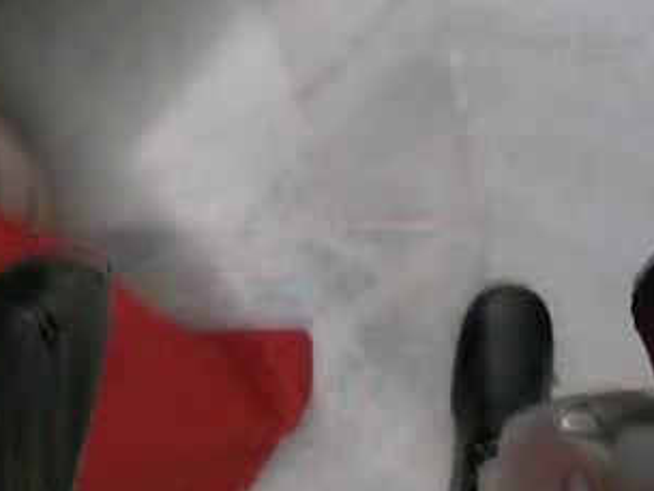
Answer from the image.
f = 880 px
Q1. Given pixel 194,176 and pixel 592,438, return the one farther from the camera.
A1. Pixel 194,176 is farther.

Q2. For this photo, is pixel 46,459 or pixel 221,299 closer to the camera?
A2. Pretty sure it's pixel 46,459.

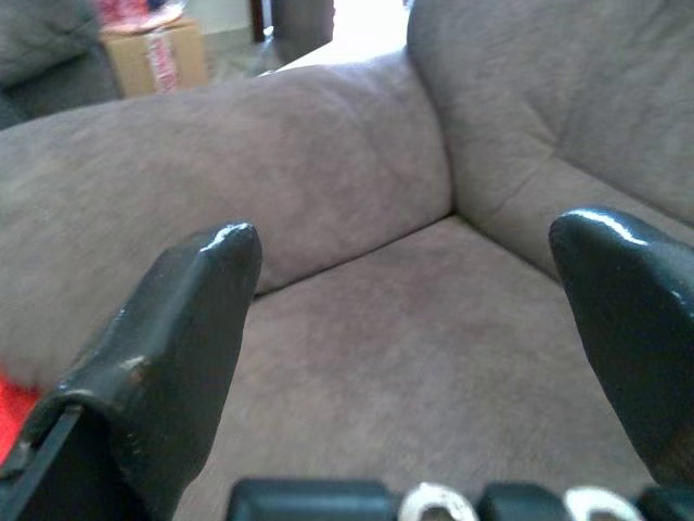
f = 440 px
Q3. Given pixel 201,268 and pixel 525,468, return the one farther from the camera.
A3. Pixel 525,468 is farther.

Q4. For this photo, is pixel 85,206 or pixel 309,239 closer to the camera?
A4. Pretty sure it's pixel 85,206.

